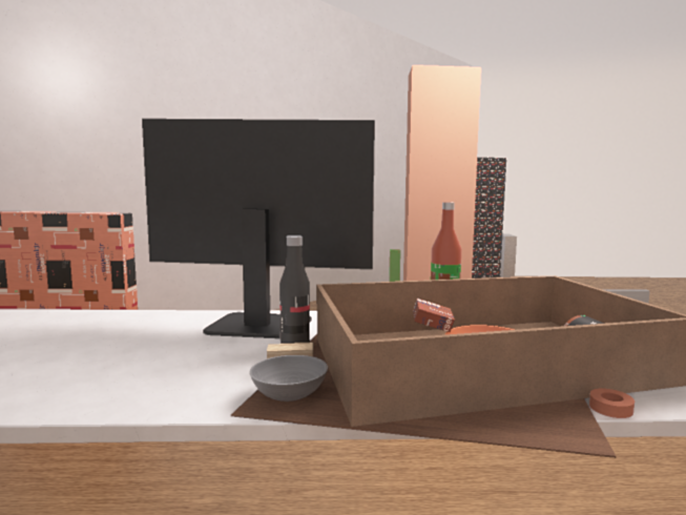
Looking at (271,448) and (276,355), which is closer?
(276,355)

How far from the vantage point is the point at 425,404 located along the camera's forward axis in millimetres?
666

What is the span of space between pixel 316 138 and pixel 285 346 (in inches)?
18.32

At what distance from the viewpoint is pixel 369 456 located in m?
1.733

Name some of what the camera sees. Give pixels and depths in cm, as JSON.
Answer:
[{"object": "box", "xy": [433, 315], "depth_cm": 92.1}, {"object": "bowl", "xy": [288, 374], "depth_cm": 80.0}, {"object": "bottle", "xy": [294, 296], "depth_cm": 92.5}]

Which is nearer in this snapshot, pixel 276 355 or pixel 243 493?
pixel 276 355

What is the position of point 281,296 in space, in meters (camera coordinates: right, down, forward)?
(-0.121, 0.078, 0.939)

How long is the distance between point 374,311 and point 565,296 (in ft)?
1.526

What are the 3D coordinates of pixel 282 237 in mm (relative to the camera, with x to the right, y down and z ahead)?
(-138, -47, 1090)

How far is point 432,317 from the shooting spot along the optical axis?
922mm

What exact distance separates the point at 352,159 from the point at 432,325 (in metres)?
0.403

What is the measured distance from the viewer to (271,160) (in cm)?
106.8

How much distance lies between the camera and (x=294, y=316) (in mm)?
931

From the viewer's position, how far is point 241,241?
3.641ft

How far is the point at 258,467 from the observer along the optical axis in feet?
5.556

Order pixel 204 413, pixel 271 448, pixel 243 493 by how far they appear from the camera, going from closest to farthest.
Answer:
pixel 204 413, pixel 243 493, pixel 271 448

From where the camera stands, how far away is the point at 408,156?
2346 millimetres

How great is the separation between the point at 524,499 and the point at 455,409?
1.050m
